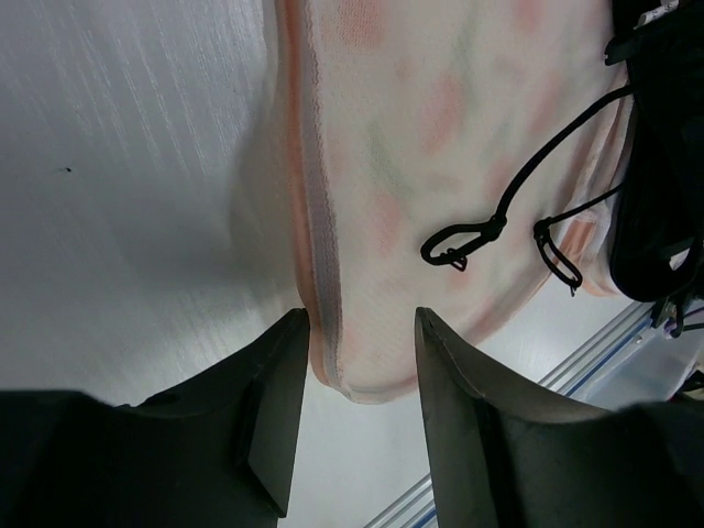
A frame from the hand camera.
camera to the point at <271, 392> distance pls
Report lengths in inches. 3.6 in.
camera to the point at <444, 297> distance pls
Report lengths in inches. 8.7 in.
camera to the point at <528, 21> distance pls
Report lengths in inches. 6.4 in.
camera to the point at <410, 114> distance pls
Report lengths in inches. 6.0 in.
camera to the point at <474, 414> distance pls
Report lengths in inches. 2.8 in.
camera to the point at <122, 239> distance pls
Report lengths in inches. 4.6 in.
